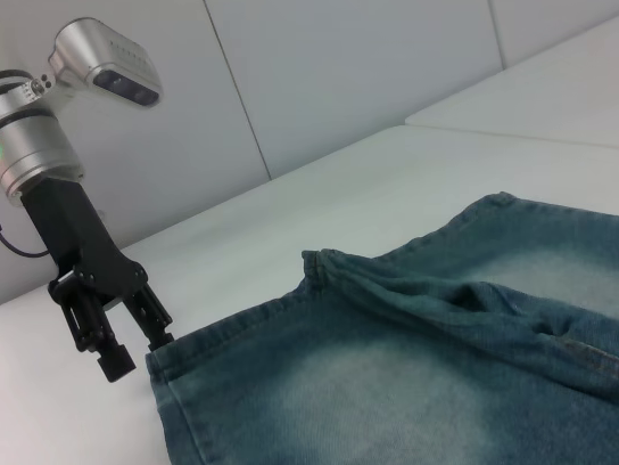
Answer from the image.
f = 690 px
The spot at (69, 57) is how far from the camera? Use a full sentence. The z-distance from the camera to the spot at (69, 57) is 465 mm.
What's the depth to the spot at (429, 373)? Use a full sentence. In camera coordinates, the spot at (429, 373) has a depth of 409 mm.
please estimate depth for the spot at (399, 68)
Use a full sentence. The estimated depth of the spot at (399, 68) from the camera is 957 mm.
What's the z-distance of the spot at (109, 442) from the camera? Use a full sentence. The z-distance from the camera to the spot at (109, 442) is 465 mm.
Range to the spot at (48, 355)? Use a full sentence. In this image, the depth of the spot at (48, 355) is roughly 637 mm.
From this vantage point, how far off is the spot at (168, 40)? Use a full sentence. The depth at the spot at (168, 40) is 834 mm.
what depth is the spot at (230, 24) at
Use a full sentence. The spot at (230, 24) has a depth from the camera of 856 mm.
